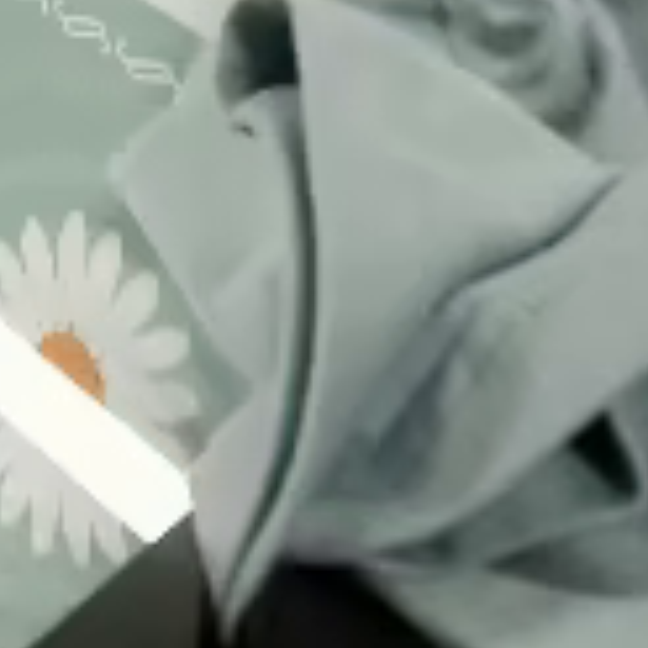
### Point x=81, y=345 is how far from the camera in millimetres? No need to be exact. Number only.
421

### Would point x=287, y=597 be farther from the viewpoint than point x=155, y=466? Write 1 for yes and 0 for no.
0

### So how far away from us is point x=50, y=460 in this picture in millimetres? No need to be exact. Number only.
438

### Say the depth of point x=13, y=619. [millimetres] No need to be exact. Number only.
456

### I'd like to know how much farther point x=92, y=492 is than point x=345, y=645 from where the camera is. [millimetres] No need to be exact. Number only.
287

### I want to know how far point x=92, y=492 is from point x=345, y=645. [millimetres] No need to be exact. Number only.
300

